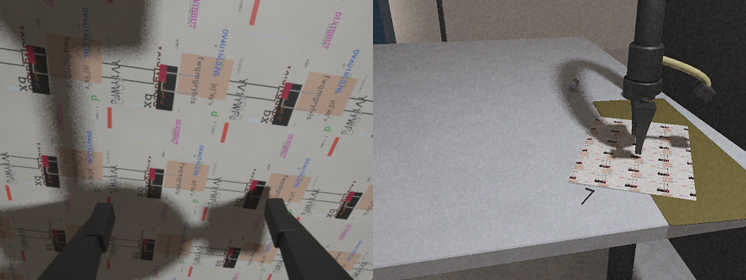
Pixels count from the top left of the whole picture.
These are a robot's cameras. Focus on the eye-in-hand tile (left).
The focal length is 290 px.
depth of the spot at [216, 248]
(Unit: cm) approximately 17.5 centimeters
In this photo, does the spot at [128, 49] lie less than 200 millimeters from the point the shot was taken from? yes
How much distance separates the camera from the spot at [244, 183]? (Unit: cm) approximately 14.8 centimeters
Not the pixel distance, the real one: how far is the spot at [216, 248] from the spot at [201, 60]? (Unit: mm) approximately 115 millimeters
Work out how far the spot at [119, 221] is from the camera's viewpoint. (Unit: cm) approximately 16.3 centimeters
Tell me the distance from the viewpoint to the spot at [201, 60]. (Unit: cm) approximately 11.5 centimeters
